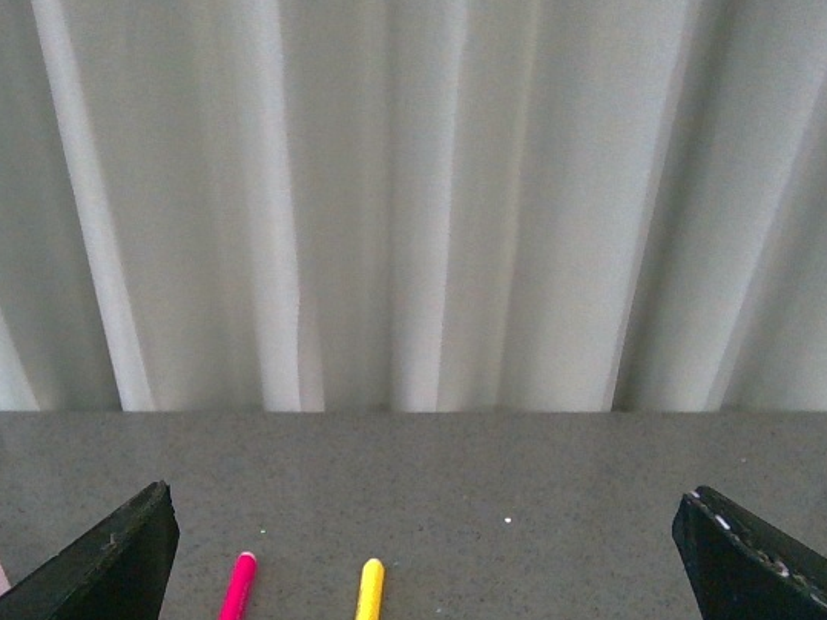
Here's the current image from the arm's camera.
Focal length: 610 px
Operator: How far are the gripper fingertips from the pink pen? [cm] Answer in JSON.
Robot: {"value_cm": 35.6}
